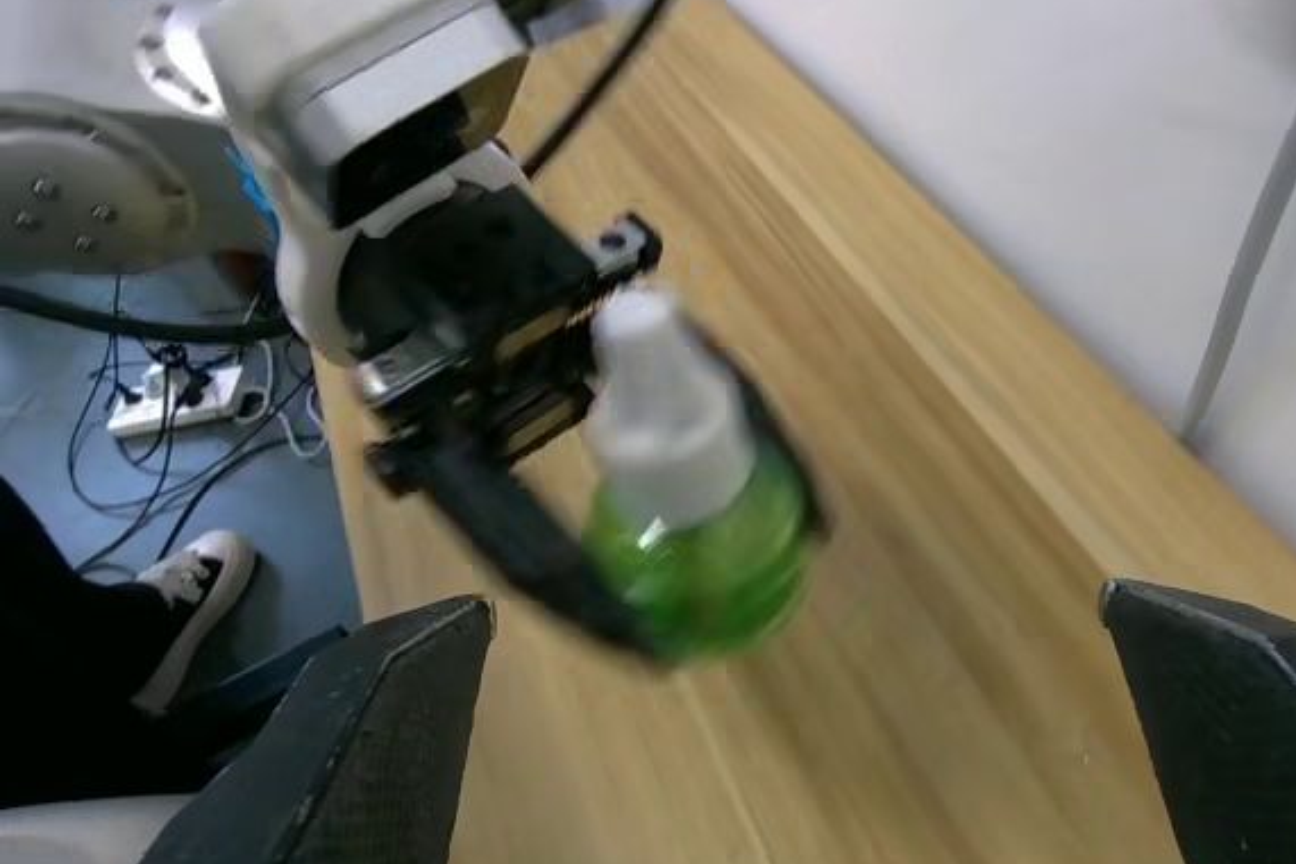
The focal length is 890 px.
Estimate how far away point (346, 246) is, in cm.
17.9
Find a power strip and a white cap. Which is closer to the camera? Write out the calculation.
Power strip: at (219, 404), depth: about 130.3 cm
White cap: at (668, 436), depth: about 16.6 cm
Compare the depths: 16.6 < 130.3
Answer: white cap
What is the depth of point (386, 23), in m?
0.132
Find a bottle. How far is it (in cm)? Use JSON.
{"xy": [697, 518], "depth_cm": 17.3}
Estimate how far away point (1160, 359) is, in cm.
34.8
